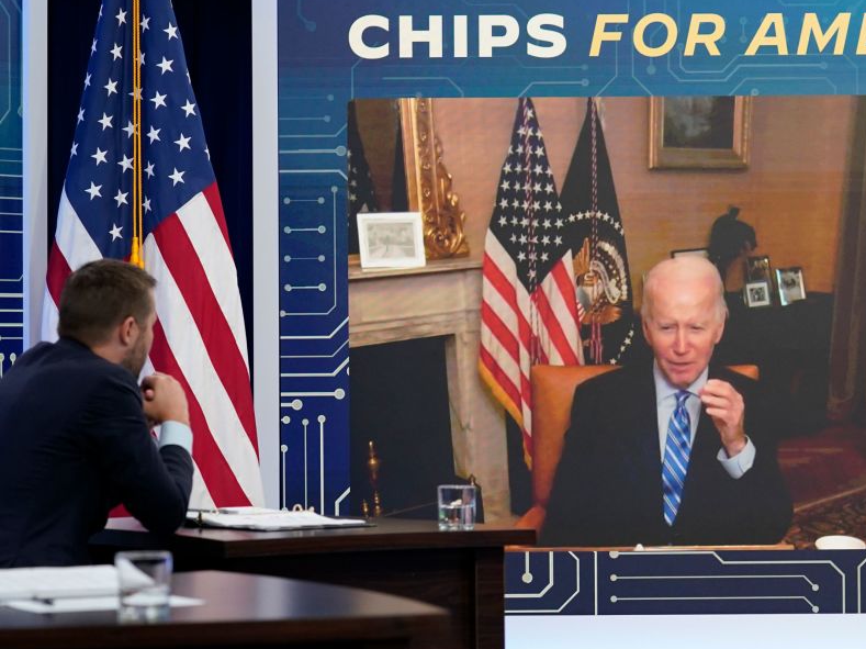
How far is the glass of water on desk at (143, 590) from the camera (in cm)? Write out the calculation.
Edges: (143, 550), (143, 620)
Actual span ~ 9.9 cm
Apparent span = 620 - 550 = 70 px
Focal length ~ 2840 px
Distance from the camera = focal length * actual span / apparent span = 2840 * 9.9 / 70 = 401.7 cm
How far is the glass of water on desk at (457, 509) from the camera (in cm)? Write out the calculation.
Edges: (457, 484), (457, 530)
Actual span ~ 10.9 cm
Apparent span = 530 - 484 = 46 px
Distance from the camera = focal length * actual span / apparent span = 2840 * 10.9 / 46 = 673.0 cm
